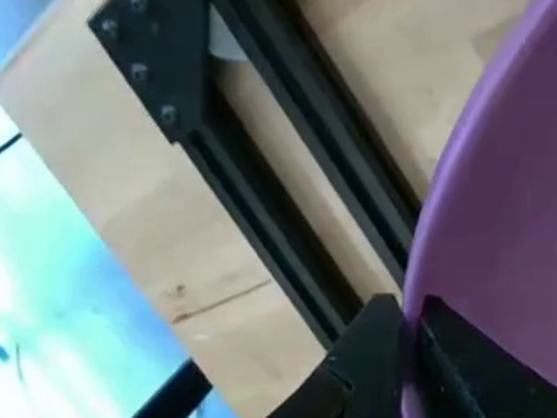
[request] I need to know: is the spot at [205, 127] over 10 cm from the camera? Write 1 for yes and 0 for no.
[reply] 1
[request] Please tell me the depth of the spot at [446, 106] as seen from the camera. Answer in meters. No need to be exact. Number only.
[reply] 0.21
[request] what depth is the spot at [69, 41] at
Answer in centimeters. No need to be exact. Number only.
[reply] 29
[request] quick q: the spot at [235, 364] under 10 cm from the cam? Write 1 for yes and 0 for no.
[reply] 0
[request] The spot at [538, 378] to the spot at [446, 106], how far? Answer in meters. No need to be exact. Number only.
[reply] 0.16
